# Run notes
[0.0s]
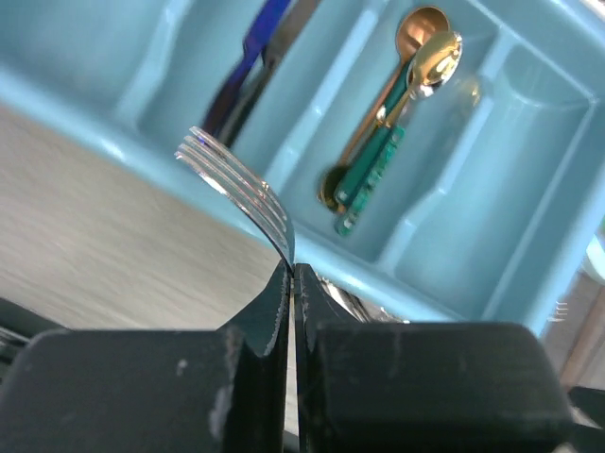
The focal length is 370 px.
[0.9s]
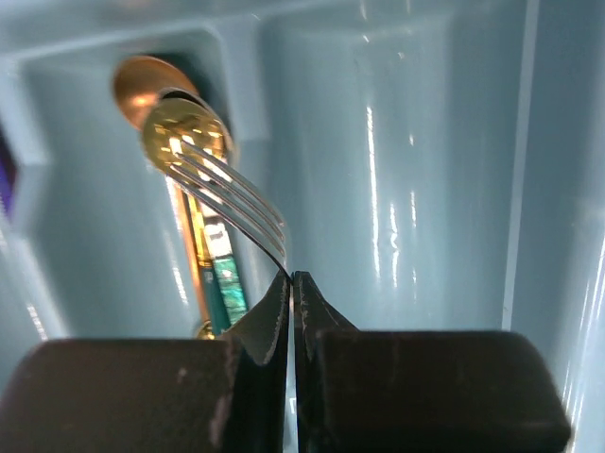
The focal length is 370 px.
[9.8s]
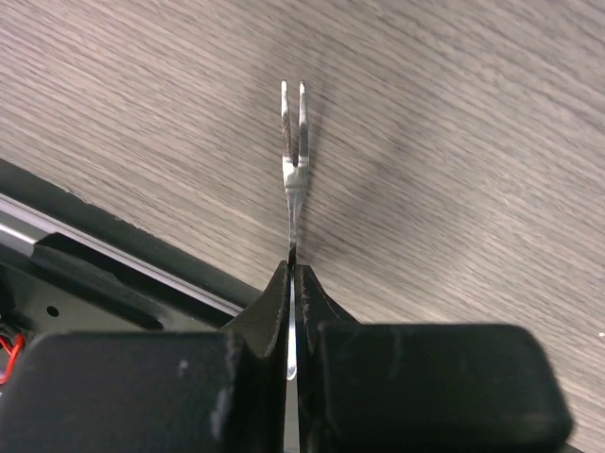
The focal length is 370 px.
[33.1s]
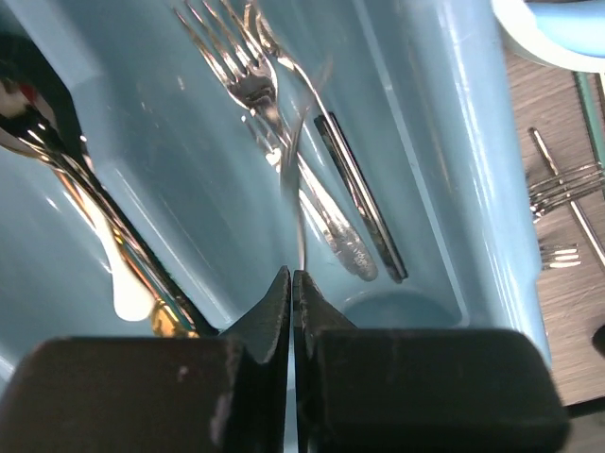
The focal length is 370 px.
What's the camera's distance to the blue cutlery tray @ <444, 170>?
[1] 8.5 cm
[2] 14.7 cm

[2] 14.7 cm

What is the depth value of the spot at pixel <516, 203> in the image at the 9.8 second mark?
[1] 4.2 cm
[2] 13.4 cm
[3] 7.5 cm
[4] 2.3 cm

[2] 13.4 cm

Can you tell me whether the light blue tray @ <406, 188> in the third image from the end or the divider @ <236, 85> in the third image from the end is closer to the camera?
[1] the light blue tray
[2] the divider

[2] the divider

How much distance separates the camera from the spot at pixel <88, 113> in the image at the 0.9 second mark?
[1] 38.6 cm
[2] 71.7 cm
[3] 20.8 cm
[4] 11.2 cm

[3] 20.8 cm

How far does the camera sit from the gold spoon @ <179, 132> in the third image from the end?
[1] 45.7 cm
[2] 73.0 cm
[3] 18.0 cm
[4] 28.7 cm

[3] 18.0 cm

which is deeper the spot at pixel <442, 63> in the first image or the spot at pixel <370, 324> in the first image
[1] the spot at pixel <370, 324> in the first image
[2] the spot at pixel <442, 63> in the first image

[2] the spot at pixel <442, 63> in the first image

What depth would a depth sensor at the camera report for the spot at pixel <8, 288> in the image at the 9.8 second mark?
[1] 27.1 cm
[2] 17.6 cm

[2] 17.6 cm

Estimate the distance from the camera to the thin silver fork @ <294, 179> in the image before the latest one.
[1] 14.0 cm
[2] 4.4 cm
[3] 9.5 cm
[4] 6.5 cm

[1] 14.0 cm

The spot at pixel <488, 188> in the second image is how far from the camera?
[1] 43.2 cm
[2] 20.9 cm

[2] 20.9 cm

